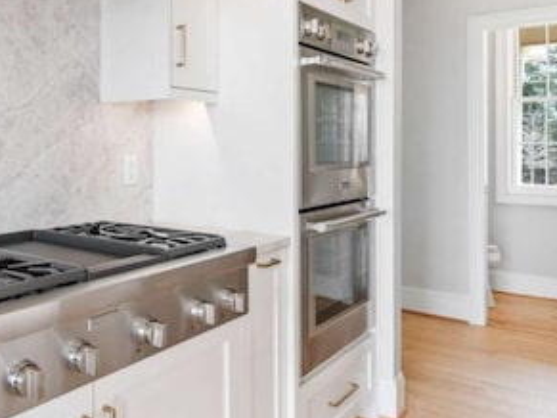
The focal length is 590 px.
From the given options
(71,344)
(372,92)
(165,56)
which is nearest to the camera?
(71,344)

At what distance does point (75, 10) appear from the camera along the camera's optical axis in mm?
1919

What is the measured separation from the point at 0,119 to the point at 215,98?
2.63 feet

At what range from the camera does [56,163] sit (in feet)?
6.24

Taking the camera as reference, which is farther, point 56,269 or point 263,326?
point 263,326

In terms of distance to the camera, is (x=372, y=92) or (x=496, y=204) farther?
(x=496, y=204)

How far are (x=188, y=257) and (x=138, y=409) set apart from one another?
0.41 m

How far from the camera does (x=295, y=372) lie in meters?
2.17

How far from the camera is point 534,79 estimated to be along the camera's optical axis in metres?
5.38

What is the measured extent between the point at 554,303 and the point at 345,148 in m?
3.46

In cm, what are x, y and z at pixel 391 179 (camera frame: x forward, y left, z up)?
(285, -49, 15)

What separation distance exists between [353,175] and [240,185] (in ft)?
1.93

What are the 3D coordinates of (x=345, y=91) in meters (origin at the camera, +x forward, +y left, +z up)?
(2.48, -0.26, 0.49)

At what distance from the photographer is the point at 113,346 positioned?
1345 mm

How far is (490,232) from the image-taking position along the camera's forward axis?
563cm

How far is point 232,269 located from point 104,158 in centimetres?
71

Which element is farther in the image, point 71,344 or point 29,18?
point 29,18

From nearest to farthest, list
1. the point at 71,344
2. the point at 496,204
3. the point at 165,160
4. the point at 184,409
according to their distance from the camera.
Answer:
1. the point at 71,344
2. the point at 184,409
3. the point at 165,160
4. the point at 496,204

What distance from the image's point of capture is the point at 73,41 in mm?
1920

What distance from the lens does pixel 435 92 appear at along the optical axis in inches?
179

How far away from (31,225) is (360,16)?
5.52ft

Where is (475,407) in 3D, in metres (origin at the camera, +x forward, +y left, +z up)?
(3.21, -0.90, -0.93)

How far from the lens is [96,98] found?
204cm
